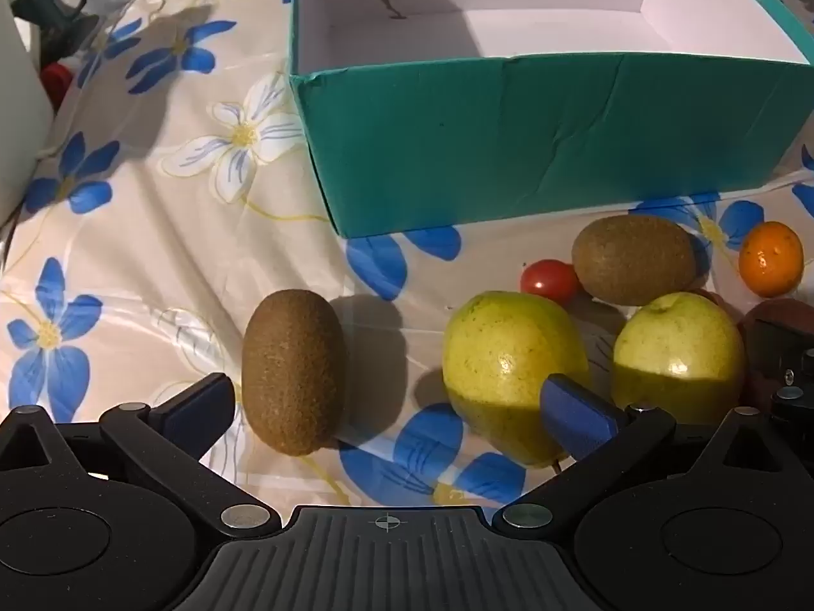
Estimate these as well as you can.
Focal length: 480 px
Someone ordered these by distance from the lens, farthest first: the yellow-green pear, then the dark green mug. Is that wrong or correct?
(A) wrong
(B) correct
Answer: (A)
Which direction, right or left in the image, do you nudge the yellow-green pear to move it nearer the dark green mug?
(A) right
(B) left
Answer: (B)
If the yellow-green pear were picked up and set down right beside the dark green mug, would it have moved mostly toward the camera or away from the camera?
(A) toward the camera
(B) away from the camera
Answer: (B)
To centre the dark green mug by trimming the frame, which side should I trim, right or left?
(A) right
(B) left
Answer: (A)
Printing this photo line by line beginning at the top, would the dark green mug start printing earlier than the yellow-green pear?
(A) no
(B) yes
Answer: (B)
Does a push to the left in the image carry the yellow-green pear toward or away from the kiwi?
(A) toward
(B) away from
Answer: (A)
